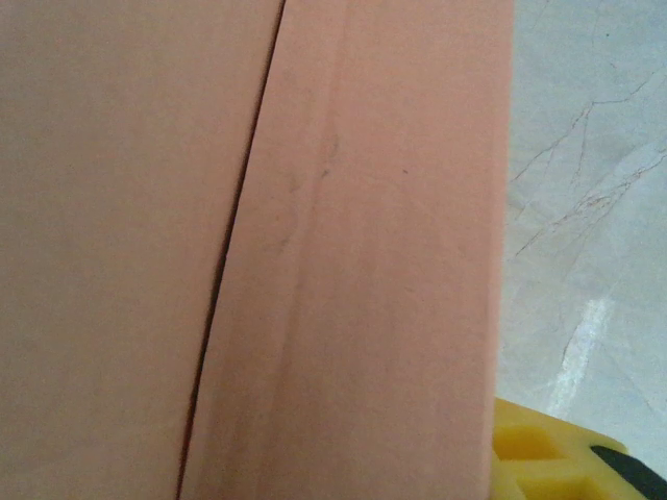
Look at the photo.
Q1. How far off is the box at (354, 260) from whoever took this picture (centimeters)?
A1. 6.1

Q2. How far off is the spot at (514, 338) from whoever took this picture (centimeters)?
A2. 15.4

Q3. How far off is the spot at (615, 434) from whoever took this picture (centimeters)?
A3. 14.4

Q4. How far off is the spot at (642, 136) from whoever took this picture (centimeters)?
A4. 17.7

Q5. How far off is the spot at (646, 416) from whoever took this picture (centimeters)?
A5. 14.5

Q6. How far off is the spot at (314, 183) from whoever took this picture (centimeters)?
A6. 6.5

